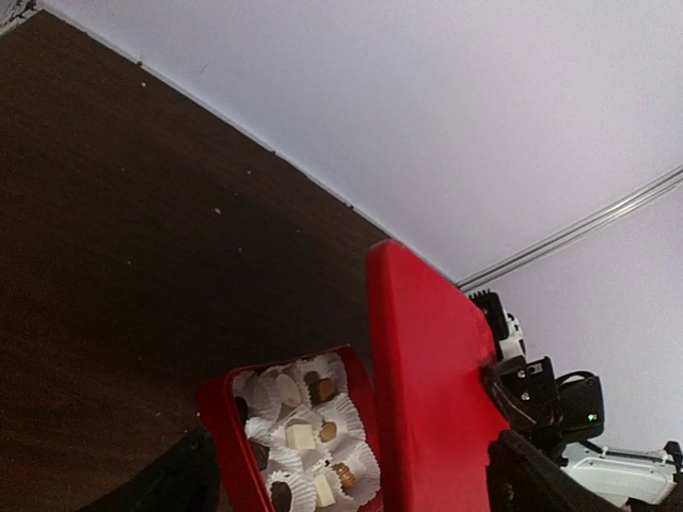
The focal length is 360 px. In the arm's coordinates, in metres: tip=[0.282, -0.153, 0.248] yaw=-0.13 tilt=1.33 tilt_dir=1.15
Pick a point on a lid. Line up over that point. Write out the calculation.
Lid: at (440, 421)
Going straight down, the gripper lands at: (121, 476)
Offset right in the picture ≈ 0.075 m
Offset up in the picture ≈ 0.032 m
Picture right, in the arm's axes = (cos(yaw), sin(yaw)) = (cos(-0.13), sin(-0.13)) = (0.992, -0.130)
Picture up, in the arm's axes = (-sin(yaw), cos(yaw)) = (0.130, 0.992)
Move = offset right × picture right + offset up × picture up = 0.075 × (0.992, -0.130) + 0.032 × (0.130, 0.992) = (0.079, 0.022) m
New position = tip + move = (0.282, -0.153) + (0.079, 0.022) = (0.361, -0.131) m
Distance to move = √(0.079² + 0.022²) = 0.082 m
Lined up to begin with (within 0.02 m)? 0.082 ≥ 0.02, so no
